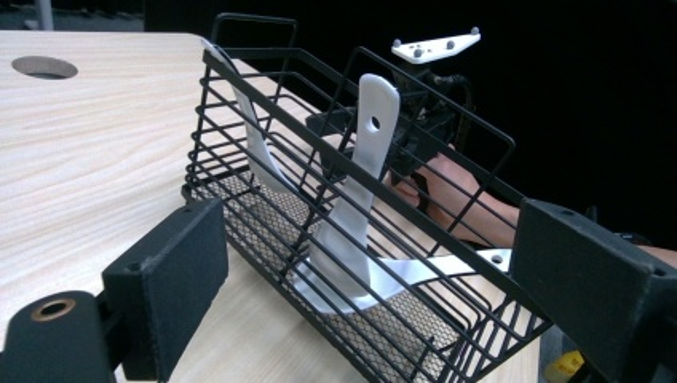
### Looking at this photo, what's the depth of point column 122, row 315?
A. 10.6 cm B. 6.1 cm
B

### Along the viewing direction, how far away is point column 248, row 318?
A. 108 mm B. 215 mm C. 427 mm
B

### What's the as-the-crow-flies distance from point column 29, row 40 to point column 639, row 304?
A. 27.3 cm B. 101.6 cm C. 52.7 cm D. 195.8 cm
C

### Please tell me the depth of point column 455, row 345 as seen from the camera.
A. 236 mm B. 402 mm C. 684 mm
A

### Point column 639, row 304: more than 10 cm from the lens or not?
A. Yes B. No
B

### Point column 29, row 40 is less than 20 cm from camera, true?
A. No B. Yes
A

